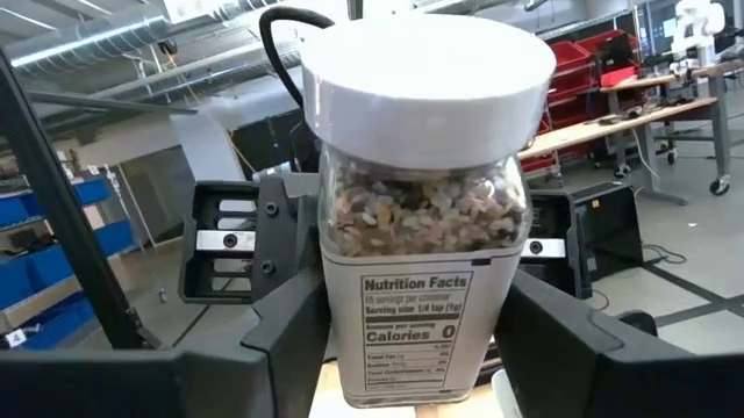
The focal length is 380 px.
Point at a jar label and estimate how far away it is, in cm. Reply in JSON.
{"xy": [414, 302], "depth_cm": 8.0}
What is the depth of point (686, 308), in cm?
186.0
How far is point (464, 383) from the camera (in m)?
0.103
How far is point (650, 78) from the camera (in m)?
3.301
